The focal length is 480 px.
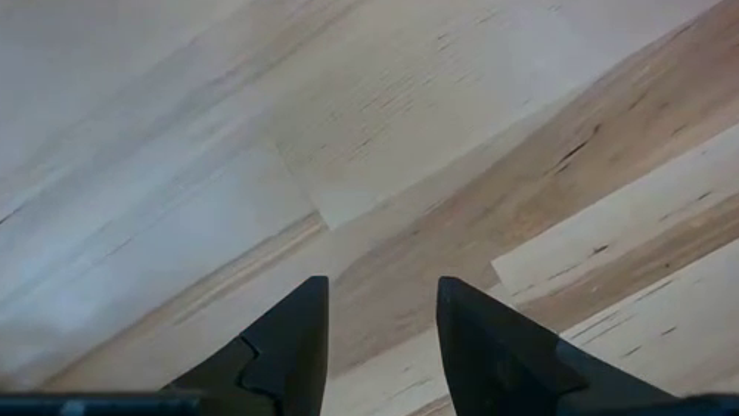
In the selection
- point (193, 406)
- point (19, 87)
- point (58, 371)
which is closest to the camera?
point (193, 406)

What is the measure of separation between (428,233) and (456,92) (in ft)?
0.178

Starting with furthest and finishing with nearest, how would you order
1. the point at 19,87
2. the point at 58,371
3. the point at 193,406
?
the point at 58,371 → the point at 19,87 → the point at 193,406

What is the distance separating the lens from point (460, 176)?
0.605ft

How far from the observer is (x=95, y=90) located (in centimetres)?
17.0

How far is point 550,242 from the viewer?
19.2 cm

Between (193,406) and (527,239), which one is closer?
(193,406)

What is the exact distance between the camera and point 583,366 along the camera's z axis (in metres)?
0.067

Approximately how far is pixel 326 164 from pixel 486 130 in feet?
0.199

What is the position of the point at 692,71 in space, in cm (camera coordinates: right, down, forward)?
(11.8, -5.0, 18.0)

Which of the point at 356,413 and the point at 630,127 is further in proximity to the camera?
the point at 356,413

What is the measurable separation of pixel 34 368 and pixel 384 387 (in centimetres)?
14.9

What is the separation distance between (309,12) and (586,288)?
152 millimetres

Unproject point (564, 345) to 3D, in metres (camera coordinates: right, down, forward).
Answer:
(0.029, 0.021, 0.072)

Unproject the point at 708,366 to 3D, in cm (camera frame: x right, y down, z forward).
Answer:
(14.5, 6.8, 20.8)

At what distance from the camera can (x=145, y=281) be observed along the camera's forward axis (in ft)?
0.613

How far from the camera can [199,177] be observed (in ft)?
0.588

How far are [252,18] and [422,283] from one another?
11.9cm

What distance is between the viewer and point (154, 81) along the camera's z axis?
171mm

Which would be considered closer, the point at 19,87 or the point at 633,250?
the point at 19,87

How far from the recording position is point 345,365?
200 mm

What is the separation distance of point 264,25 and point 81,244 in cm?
11.1

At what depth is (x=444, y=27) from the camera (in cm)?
17.2
